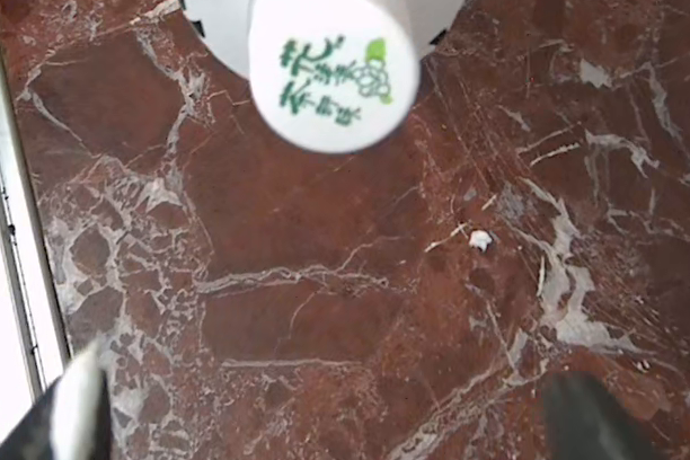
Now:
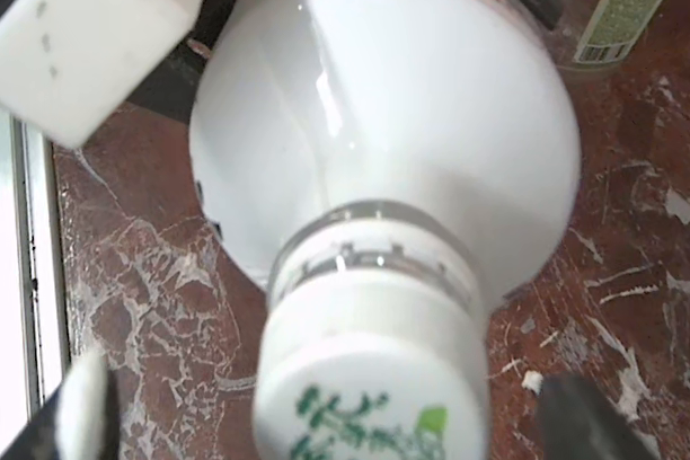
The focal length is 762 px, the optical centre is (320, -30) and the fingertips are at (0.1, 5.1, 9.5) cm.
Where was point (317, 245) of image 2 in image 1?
out of view
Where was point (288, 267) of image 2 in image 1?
out of view
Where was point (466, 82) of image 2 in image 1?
out of view
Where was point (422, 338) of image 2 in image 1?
out of view
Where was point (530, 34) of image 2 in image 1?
out of view
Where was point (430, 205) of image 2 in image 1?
out of view
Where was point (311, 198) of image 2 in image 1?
out of view
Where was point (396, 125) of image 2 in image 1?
out of view
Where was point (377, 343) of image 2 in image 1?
[332, 3]
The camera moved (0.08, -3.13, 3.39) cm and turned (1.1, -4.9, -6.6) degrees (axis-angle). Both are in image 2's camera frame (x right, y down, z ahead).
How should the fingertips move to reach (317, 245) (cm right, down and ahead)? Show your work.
Match in image 1: out of view, so can't triangulate
Estimated depth ≈ 10.3 cm
Right of the camera ≈ 0.0 cm
Down from the camera ≈ 3.5 cm
From the fingertips = (right, down, depth) - fingertips = (0.0, 3.5, 10.3) - (0.1, 5.1, 9.5) = (-0.1, -1.6, 0.8) cm
Between the fingers? maybe
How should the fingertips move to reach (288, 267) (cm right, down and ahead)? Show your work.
Match in image 1: out of view, so can't triangulate
Estimated depth ≈ 10.5 cm
Right of the camera ≈ -0.4 cm
Down from the camera ≈ 3.8 cm
From the fingertips = (right, down, depth) - fingertips = (-0.4, 3.8, 10.5) - (0.1, 5.1, 9.5) = (-0.5, -1.3, 1.0) cm
Between the fingers? maybe
